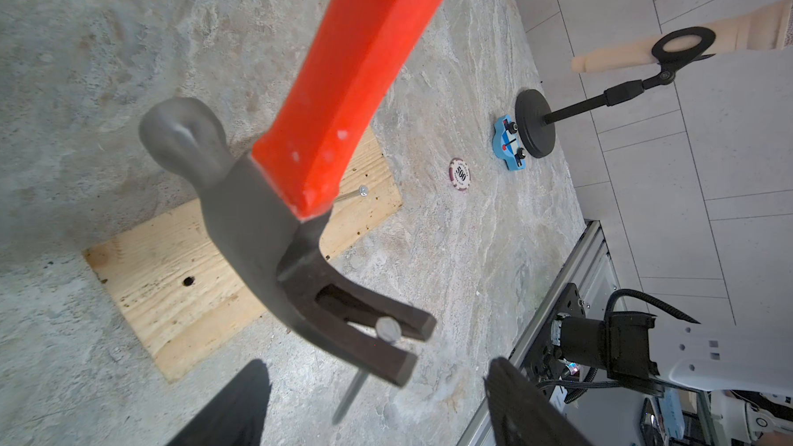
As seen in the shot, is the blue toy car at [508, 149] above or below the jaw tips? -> In the shot, the blue toy car at [508, 149] is above the jaw tips.
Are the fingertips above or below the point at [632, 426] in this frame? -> The fingertips appear above the point at [632, 426] in the frame.
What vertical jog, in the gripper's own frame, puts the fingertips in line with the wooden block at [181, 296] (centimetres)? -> In the gripper's own frame, the vertical correction needed to align with the wooden block at [181, 296] is 2.9 centimetres down.
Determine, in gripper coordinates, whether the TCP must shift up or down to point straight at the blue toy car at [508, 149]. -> In the gripper's frame, the vertical direction toward the blue toy car at [508, 149] is down.
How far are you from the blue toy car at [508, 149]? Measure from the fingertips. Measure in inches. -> About 15.8 inches from the blue toy car at [508, 149].
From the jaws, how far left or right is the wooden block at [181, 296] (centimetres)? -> Best guess: 10.8 centimetres to the left.
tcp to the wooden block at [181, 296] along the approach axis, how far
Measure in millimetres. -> Something like 60 millimetres.
